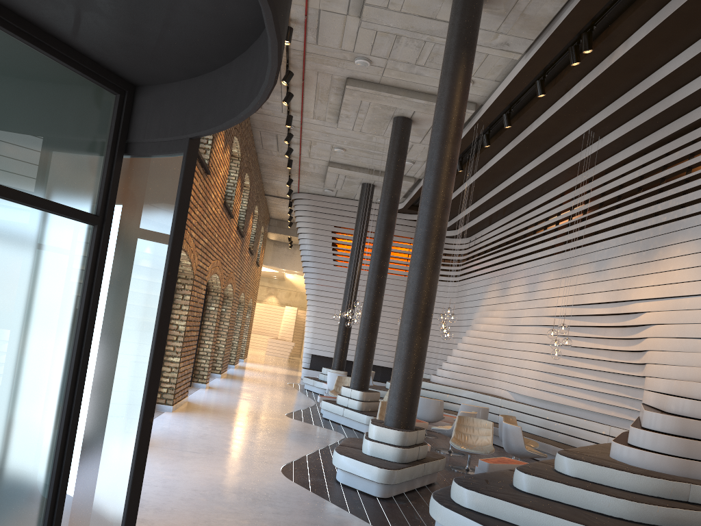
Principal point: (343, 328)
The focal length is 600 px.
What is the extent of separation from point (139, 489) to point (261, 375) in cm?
1664

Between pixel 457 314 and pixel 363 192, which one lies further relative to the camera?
pixel 457 314

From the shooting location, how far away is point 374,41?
9114 millimetres

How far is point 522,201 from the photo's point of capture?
13.9 meters

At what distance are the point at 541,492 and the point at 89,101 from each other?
4.59 m

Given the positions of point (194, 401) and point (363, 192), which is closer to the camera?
point (194, 401)

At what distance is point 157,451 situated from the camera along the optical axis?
704 cm

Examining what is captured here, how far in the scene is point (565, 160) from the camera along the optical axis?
1130cm

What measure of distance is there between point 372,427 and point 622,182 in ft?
20.2

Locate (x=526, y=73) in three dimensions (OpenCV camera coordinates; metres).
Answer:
(2.71, -3.77, 8.94)

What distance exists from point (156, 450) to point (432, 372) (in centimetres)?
1322

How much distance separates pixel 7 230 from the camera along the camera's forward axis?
252cm

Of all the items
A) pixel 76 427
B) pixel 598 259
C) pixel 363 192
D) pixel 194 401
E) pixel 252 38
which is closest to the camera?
pixel 252 38

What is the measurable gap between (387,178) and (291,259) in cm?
2129

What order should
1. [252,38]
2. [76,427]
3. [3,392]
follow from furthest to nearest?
[76,427], [3,392], [252,38]

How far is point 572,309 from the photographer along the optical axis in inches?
425

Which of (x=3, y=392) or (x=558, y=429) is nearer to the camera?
(x=3, y=392)

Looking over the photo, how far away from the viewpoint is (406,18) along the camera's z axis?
8085 mm

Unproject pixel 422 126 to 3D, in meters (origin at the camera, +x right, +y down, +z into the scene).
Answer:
(1.56, -3.98, 11.90)

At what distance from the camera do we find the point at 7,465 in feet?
8.77

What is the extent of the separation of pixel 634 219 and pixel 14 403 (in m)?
9.03

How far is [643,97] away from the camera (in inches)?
327

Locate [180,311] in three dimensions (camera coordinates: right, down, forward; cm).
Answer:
(-265, -28, 982)
